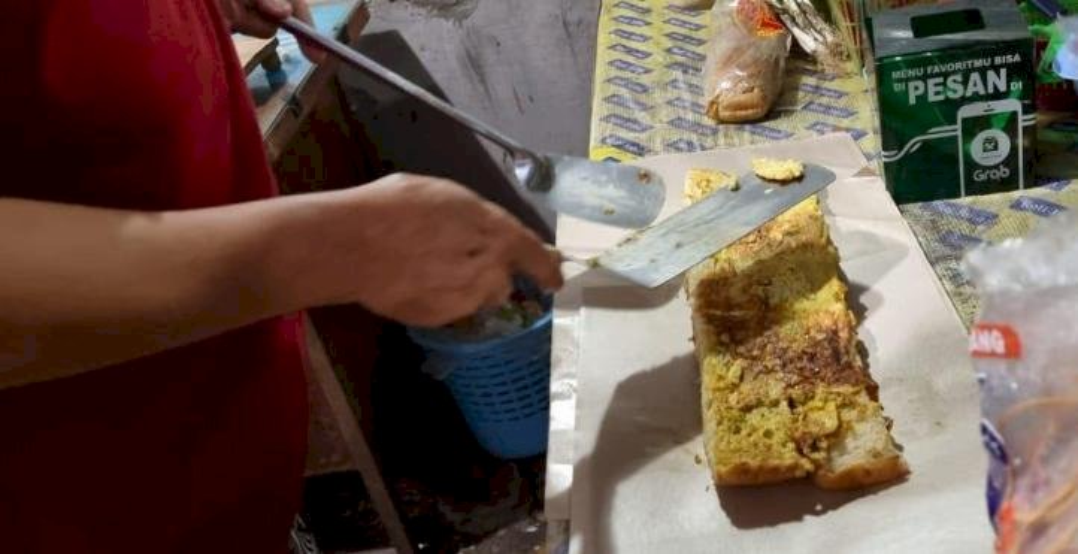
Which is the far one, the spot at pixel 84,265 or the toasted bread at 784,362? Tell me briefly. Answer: Farther: the toasted bread at 784,362
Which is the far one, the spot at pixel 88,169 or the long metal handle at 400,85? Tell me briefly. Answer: Farther: the long metal handle at 400,85
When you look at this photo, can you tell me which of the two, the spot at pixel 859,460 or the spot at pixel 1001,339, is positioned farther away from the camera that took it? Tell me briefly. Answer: The spot at pixel 859,460 is the farther one.
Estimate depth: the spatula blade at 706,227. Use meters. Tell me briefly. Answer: It's 0.991 meters away.
